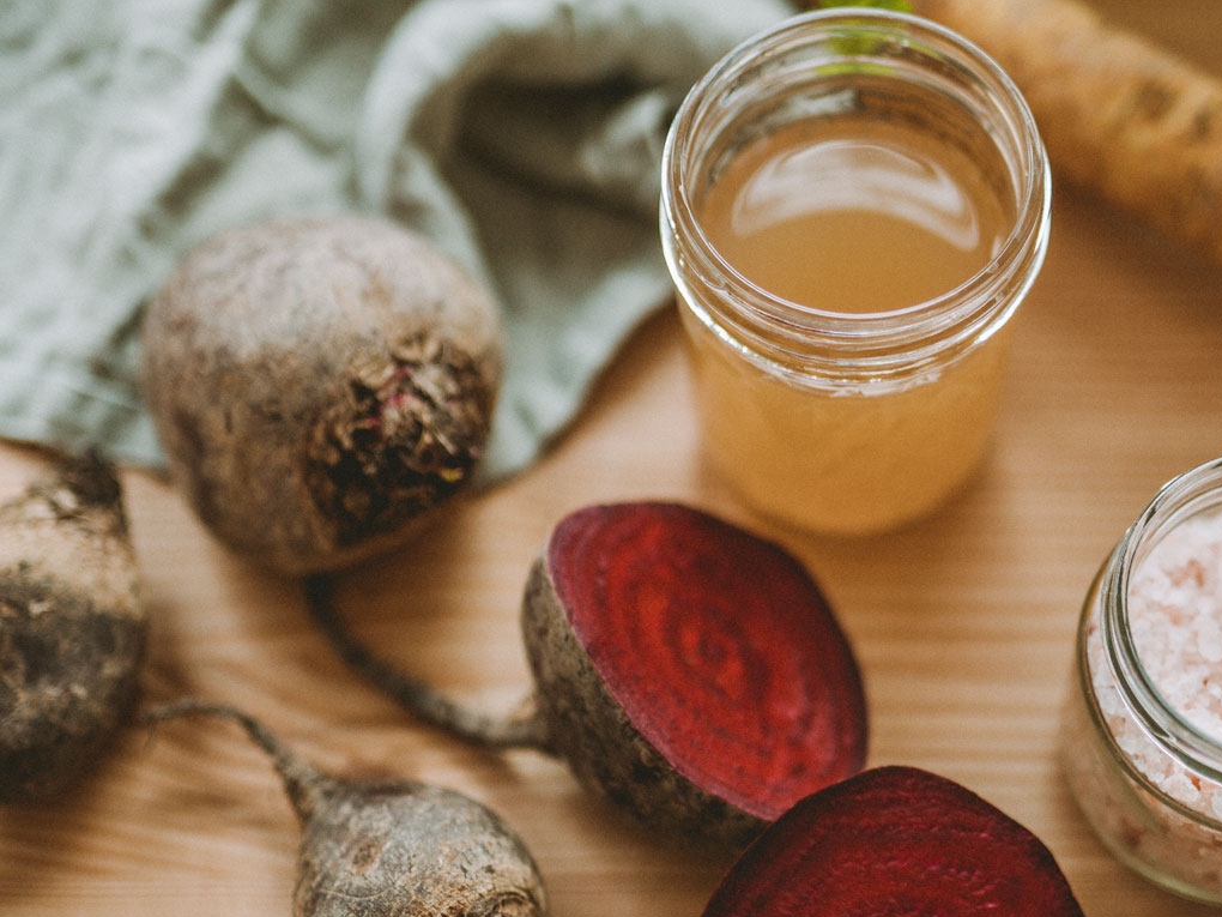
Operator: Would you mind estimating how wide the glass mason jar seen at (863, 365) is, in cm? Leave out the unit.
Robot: 7.5
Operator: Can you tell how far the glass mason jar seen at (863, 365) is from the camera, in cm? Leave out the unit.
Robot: 41.7
